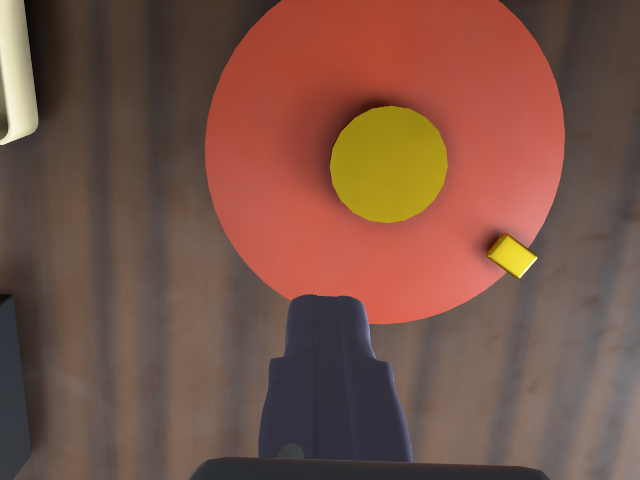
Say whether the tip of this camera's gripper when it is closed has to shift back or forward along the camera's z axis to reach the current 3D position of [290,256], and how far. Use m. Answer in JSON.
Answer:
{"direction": "forward", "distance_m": 0.128}

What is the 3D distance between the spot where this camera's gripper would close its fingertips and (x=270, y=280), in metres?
0.139

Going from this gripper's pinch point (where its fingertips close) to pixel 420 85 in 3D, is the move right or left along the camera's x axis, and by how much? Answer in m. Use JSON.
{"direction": "right", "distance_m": 0.046}

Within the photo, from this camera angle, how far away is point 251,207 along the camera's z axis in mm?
288

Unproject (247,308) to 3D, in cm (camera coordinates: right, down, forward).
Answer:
(-5.0, 4.7, 39.3)

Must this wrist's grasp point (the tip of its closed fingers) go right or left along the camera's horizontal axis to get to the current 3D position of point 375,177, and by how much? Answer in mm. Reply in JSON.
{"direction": "right", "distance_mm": 25}

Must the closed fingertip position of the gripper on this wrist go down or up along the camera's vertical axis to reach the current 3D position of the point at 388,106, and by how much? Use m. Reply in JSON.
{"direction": "up", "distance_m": 0.085}

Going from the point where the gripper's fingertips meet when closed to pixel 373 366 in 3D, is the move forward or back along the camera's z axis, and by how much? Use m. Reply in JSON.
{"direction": "back", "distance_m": 0.042}

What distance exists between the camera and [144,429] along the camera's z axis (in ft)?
1.381

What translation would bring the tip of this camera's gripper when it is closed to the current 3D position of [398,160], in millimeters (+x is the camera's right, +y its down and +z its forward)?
(35, -62, 102)

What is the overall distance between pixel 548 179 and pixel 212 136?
0.558 ft

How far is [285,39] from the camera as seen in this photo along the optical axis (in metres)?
0.265

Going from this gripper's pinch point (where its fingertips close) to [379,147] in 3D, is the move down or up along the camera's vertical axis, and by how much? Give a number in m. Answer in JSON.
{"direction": "up", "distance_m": 0.067}

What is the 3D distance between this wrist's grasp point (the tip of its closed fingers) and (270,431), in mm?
67

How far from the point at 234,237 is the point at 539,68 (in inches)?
6.75

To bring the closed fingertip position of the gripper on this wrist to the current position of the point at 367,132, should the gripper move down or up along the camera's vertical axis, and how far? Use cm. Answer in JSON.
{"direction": "up", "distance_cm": 7.4}

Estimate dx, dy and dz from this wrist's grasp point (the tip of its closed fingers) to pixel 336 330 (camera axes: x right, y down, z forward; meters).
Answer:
(0.002, -0.001, -0.024)

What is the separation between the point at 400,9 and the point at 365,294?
0.465 ft

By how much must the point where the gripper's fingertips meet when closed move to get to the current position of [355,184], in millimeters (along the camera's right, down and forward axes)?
(15, -51, 106)

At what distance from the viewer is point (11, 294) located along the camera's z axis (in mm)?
388
